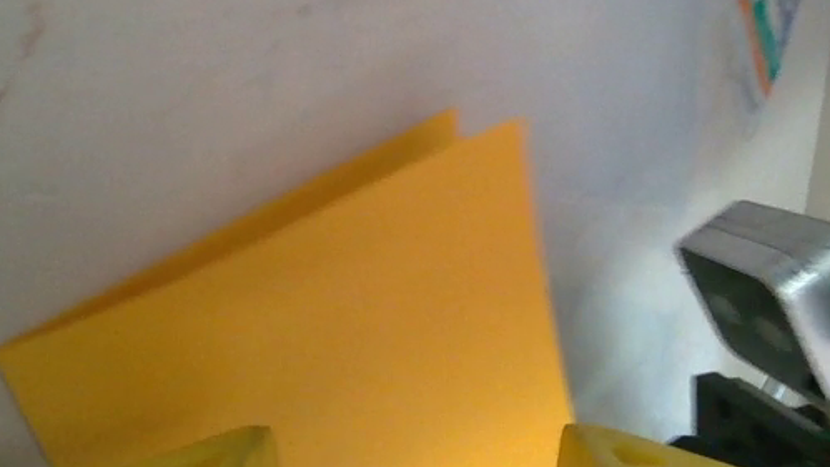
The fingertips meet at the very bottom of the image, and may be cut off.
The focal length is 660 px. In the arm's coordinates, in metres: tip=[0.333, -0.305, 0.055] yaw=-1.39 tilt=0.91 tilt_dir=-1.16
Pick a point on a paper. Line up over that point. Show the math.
Paper: pixel (373, 299)
Going straight down, the gripper lands at: (256, 379)
Gap right in the image ≈ 0.028 m
Gap up in the image ≈ 0.007 m
Image right, in the arm's axes = (cos(yaw), sin(yaw)) = (cos(-1.39), sin(-1.39)) = (0.180, -0.984)
Image up, in the arm's axes = (-sin(yaw), cos(yaw)) = (0.984, 0.180)
Move = gap right × image right + gap up × image up = 0.028 × (0.180, -0.984) + 0.007 × (0.984, 0.180) = (0.012, -0.026) m
New position = tip + move = (0.333, -0.305) + (0.012, -0.026) = (0.345, -0.331) m
Length of the move = √(0.012² + (-0.026)²) = 0.029 m
Lined up already (within 0.02 m)? 0.029 ≥ 0.02, so no
